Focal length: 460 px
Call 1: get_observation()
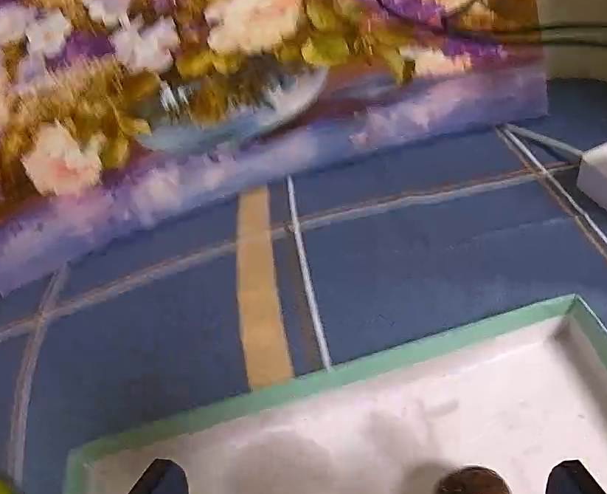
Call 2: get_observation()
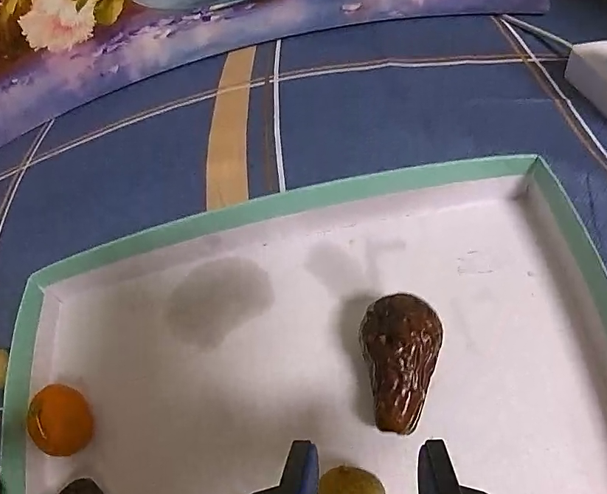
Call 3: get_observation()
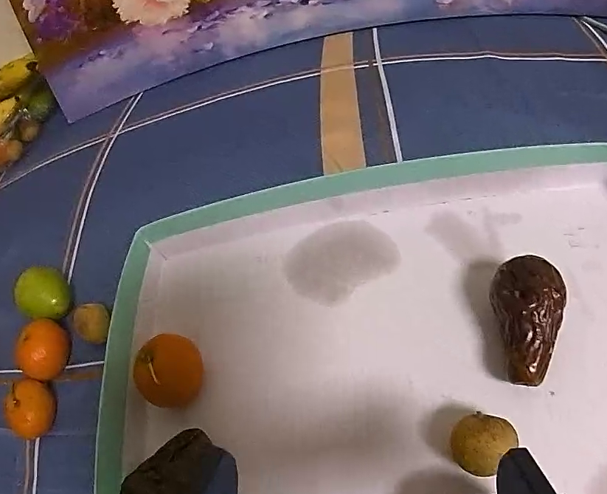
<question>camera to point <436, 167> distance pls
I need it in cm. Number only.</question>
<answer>22.5</answer>
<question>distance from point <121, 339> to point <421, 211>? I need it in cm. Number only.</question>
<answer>17.3</answer>
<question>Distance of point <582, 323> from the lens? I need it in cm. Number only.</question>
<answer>17.8</answer>
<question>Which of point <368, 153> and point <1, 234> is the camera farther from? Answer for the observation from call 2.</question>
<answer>point <1, 234></answer>
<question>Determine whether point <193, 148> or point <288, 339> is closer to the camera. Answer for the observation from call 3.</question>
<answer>point <288, 339></answer>
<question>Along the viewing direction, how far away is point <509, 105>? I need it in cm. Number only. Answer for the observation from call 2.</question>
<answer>27.4</answer>
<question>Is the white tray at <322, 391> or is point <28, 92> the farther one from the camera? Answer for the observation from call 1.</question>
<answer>point <28, 92></answer>
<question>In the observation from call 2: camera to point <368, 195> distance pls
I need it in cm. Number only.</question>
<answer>22.3</answer>
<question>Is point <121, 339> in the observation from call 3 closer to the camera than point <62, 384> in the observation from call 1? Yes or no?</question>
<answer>yes</answer>
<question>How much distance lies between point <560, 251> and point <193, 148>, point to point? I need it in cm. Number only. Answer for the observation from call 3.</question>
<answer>25.8</answer>
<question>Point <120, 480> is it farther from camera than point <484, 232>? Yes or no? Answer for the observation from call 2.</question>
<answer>no</answer>
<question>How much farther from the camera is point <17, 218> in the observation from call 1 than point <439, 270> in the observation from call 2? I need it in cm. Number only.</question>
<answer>17.4</answer>
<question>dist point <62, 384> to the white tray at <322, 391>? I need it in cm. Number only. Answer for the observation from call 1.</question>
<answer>20.7</answer>
